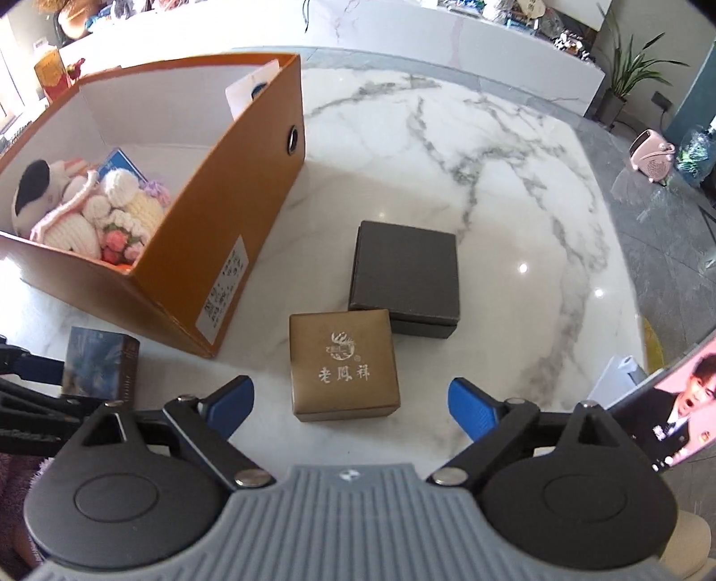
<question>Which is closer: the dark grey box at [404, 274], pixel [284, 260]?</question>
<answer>the dark grey box at [404, 274]</answer>
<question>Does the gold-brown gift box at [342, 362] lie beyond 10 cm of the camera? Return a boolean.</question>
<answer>true</answer>
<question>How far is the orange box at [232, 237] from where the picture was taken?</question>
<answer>approx. 20.0 cm</answer>
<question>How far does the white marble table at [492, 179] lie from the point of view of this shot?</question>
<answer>approx. 31.8 cm</answer>
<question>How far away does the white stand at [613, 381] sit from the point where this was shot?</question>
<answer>approx. 20.9 cm</answer>
